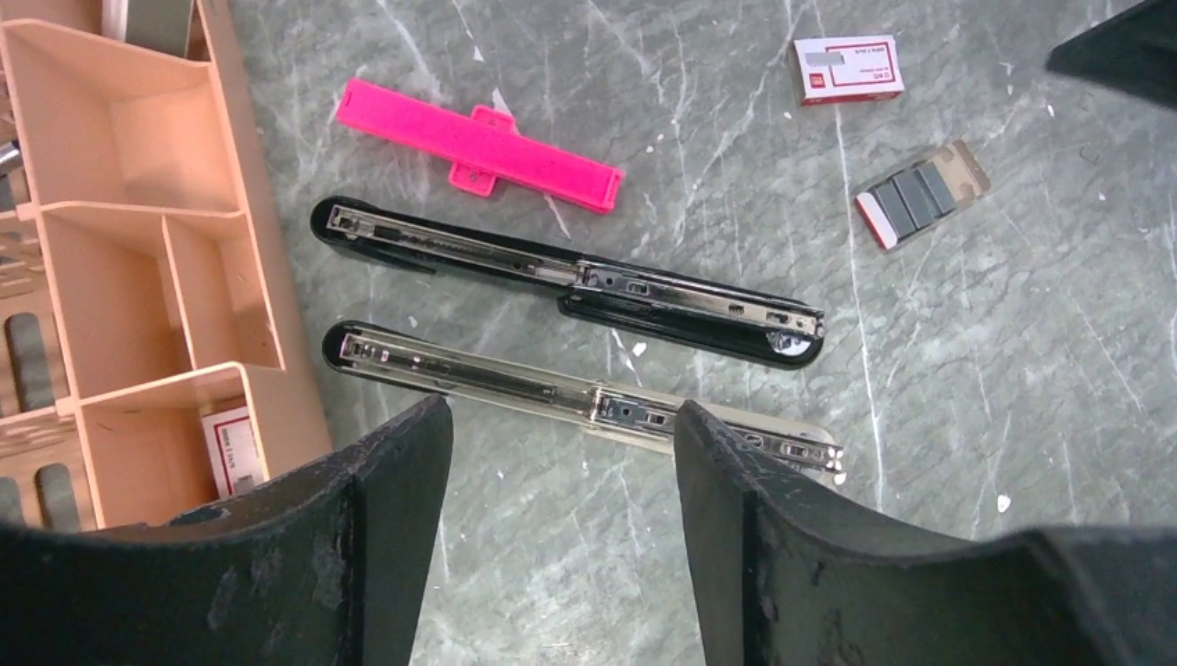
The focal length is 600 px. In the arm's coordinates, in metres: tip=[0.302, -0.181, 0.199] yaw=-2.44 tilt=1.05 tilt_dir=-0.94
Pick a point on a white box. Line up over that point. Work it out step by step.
White box: pixel (847, 65)
Going straight down, the gripper lands at: (535, 420)
Gap right in the picture ≈ 0.189 m
Gap up in the picture ≈ 0.221 m
Picture right, in the arm's axes = (cos(yaw), sin(yaw)) = (cos(-2.44), sin(-2.44)) = (-0.764, -0.645)
Picture up, in the arm's axes = (-sin(yaw), cos(yaw)) = (0.645, -0.764)
Move = gap right × picture right + gap up × picture up = 0.189 × (-0.764, -0.645) + 0.221 × (0.645, -0.764) = (-0.002, -0.291) m
Target = tip + move = (0.302, -0.181) + (-0.002, -0.291) = (0.300, -0.472) m
Length of the move = √((-0.002)² + (-0.291)²) = 0.291 m
Already lined up (within 0.02 m)? 0.291 ≥ 0.02, so no
